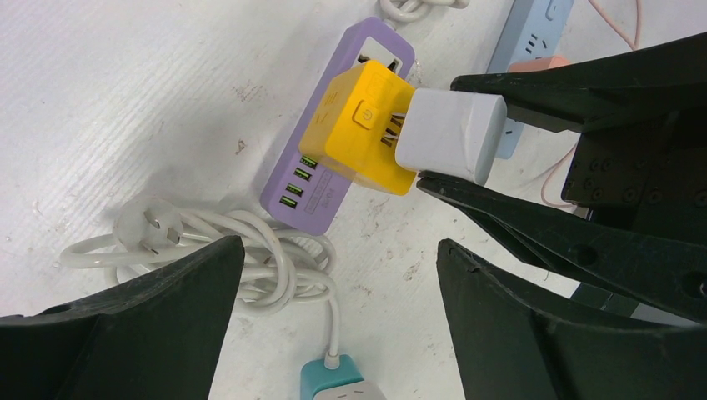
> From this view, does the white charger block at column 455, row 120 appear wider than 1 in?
yes
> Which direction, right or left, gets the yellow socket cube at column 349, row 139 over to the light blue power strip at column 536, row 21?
right
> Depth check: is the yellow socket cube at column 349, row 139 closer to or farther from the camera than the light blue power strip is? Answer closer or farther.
closer
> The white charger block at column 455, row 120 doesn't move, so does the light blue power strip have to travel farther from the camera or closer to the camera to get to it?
closer
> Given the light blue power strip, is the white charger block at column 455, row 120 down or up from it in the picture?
down
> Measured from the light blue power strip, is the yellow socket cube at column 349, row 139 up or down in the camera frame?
down
